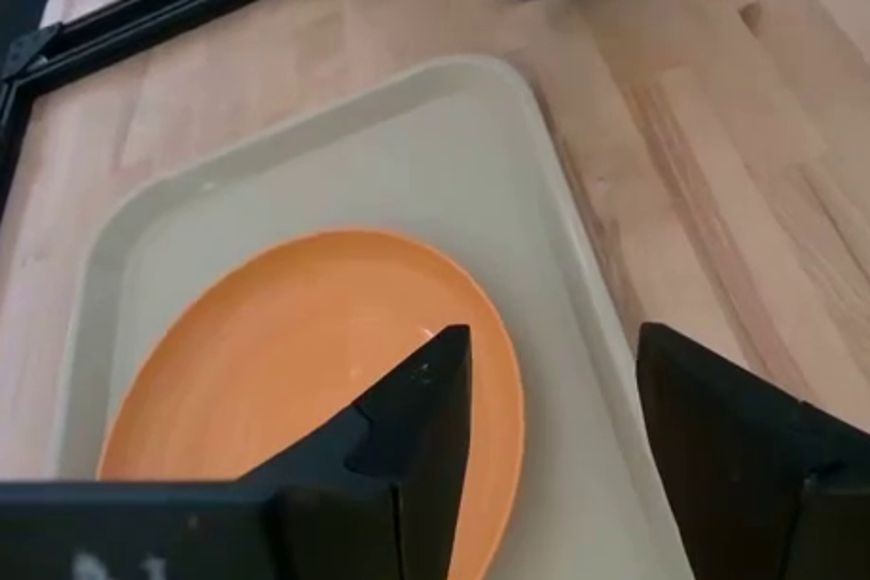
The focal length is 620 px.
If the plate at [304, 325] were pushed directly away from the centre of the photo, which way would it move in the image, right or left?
left
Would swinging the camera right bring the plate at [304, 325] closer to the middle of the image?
no
